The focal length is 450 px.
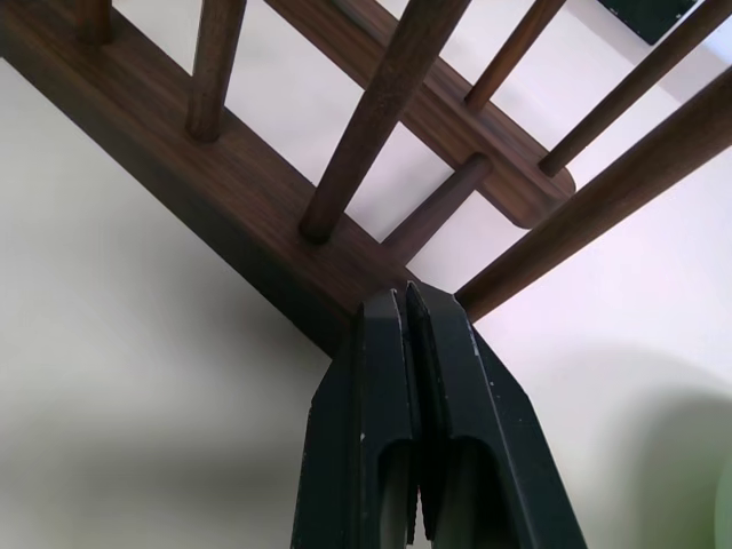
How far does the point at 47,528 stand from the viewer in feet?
0.267

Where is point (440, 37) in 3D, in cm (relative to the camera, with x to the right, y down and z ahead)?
(1.3, -4.0, 7.5)

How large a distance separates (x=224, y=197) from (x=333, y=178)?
0.112ft

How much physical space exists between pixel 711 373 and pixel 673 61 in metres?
0.123

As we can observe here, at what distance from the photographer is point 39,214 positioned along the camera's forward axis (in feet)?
0.363

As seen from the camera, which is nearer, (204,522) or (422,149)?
(204,522)

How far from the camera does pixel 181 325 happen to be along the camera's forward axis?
0.110 m

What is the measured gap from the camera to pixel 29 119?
123 millimetres

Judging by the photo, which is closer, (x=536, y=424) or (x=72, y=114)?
(x=536, y=424)

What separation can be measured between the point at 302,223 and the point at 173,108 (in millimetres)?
49

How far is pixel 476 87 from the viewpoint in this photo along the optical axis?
0.583 ft

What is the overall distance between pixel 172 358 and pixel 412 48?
84mm

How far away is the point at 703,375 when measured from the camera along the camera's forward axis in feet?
0.586

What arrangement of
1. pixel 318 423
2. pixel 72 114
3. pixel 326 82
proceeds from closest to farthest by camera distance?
pixel 318 423
pixel 72 114
pixel 326 82

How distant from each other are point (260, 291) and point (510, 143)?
121mm

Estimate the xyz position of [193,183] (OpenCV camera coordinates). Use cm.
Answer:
(-4.3, -2.4, 11.6)

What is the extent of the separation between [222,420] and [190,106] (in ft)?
0.258

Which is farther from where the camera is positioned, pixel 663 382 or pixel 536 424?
pixel 663 382

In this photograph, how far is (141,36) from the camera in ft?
0.426

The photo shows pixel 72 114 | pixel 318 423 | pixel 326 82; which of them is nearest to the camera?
pixel 318 423

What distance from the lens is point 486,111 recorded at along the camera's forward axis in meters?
0.186

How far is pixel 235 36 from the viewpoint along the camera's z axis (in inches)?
3.94

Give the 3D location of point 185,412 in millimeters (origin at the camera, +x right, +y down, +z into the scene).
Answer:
(-39, 31, 101)
